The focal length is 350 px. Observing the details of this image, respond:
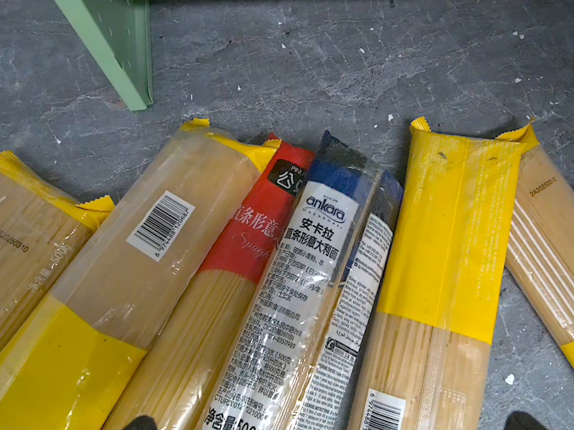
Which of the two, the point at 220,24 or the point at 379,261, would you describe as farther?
the point at 220,24

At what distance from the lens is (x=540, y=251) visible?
24.2 cm

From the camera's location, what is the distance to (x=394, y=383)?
0.211 m

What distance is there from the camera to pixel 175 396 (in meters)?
0.209

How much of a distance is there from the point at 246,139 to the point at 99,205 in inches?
4.56

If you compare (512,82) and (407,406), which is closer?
(407,406)

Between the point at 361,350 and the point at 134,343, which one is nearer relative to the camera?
the point at 134,343

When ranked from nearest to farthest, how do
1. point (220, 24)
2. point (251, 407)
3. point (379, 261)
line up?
point (251, 407), point (379, 261), point (220, 24)

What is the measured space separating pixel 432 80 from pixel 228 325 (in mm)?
268

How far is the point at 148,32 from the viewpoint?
329 millimetres

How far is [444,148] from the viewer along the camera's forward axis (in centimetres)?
25.9

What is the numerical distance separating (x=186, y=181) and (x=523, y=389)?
0.277 metres

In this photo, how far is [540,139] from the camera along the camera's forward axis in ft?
0.981

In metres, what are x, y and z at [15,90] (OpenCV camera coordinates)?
(-0.210, -0.090, 0.315)

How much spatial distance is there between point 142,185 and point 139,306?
77 mm

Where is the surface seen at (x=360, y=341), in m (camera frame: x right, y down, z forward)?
(0.051, 0.081, 0.230)

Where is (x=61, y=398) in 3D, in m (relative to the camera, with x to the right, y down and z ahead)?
(-0.122, 0.096, 0.207)

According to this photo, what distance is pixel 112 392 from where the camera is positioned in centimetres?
21.4

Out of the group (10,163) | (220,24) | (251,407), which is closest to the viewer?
(251,407)

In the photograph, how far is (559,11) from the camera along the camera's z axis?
0.348 m

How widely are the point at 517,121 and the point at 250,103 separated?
0.242m

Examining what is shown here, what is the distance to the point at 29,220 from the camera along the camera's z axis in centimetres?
25.3

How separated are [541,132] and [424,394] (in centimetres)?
25.1
